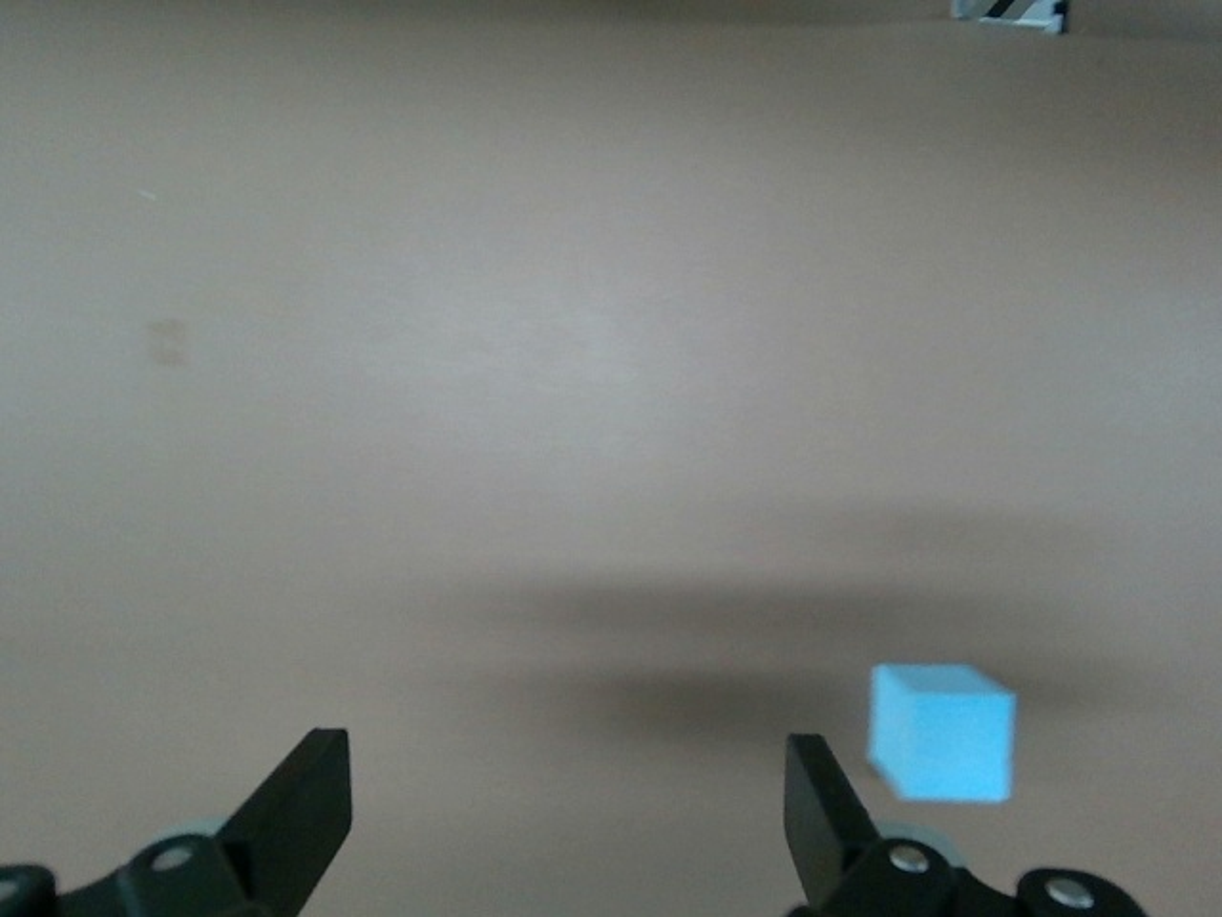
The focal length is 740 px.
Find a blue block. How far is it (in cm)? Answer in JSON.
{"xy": [940, 717], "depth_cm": 40.5}
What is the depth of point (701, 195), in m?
0.46
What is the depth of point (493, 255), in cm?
46.0
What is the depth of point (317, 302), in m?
0.46
